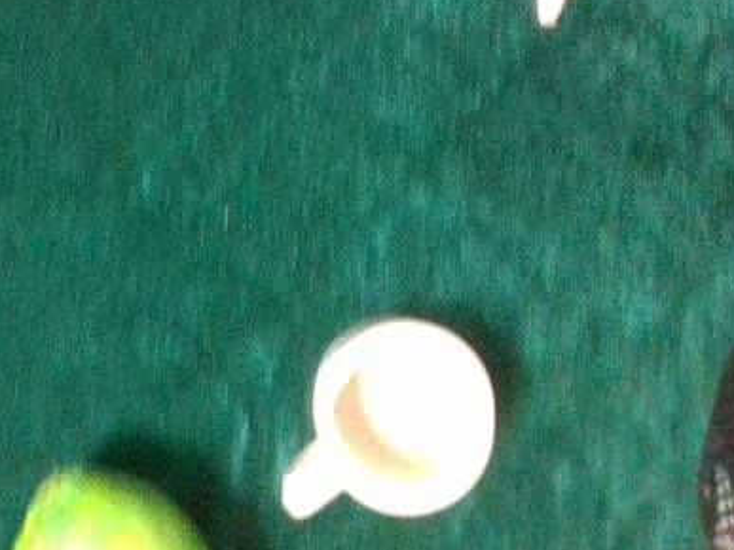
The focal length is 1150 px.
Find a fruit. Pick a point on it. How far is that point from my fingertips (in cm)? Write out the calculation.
Where the fingertips would meet: pixel (240, 427), depth ~ 12.4 cm
Fruit: pixel (103, 533), depth ~ 34.9 cm
Forward = object depth - fingertip depth = 34.9 - 12.4 = 22.5 cm
Right of the fingertips ~ -3.5 cm
Down from the fingertips ~ 8.6 cm
Distance = sqrt(forward**2 + right**2 + down**2) = sqrt(22.5**2 + (-3.5)**2 + 8.6**2) = 24.3 cm
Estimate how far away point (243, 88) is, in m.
0.410
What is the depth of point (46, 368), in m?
0.404
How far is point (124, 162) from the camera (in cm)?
40.8
